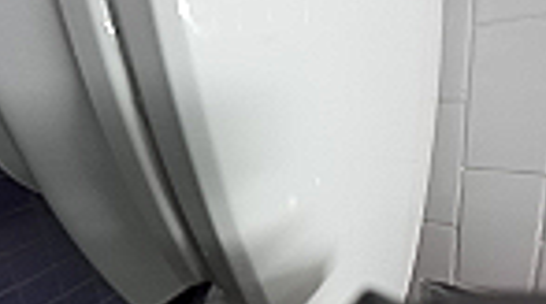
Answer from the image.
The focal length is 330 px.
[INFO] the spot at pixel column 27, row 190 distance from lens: 17.6 in
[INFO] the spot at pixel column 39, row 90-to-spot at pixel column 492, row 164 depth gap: 11.3 in
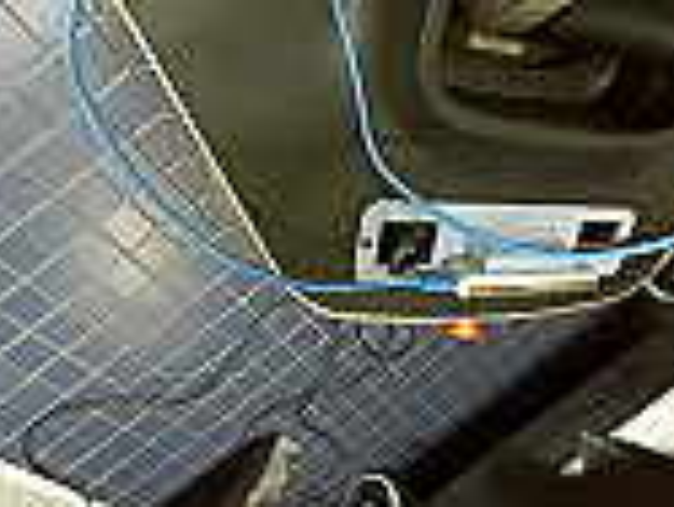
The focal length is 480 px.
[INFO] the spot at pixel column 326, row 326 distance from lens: 29.6 in
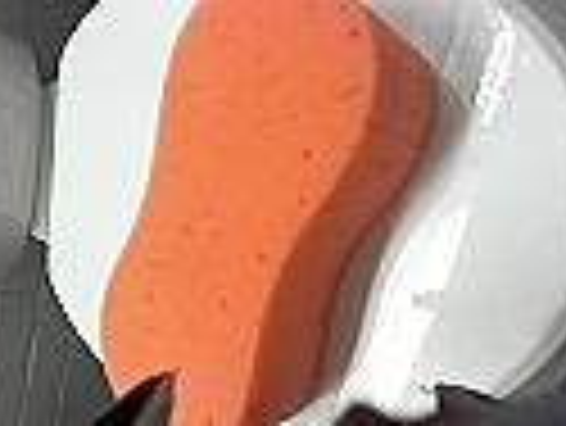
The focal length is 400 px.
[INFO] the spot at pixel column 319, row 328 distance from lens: 7.5 in
